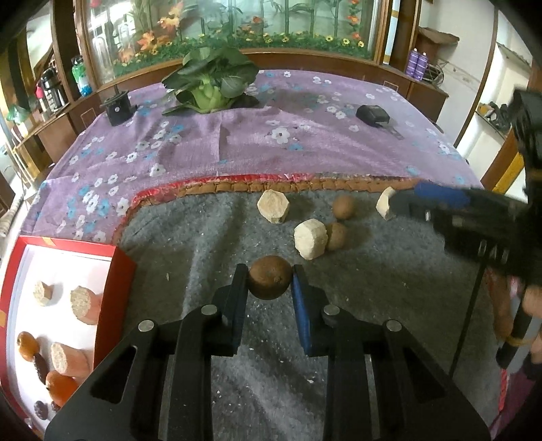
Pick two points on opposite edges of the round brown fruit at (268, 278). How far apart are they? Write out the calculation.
True size: about 2.5 cm
Endpoints: (260, 299), (278, 256)
Size in pixels = sqrt((278 - 260)^2 + (299 - 256)^2) = 47 px
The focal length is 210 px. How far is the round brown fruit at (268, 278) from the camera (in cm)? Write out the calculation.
Depth = focal length * true size / size in pixels = 210 * 2.5 / 47 = 11.2 cm
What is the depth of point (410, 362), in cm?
4.7
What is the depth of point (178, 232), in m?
0.167
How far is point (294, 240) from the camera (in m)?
0.167
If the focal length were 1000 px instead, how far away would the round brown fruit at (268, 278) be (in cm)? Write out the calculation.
Depth = focal length * true size / size in pixels = 1000 * 2.5 / 47 = 53.2 cm
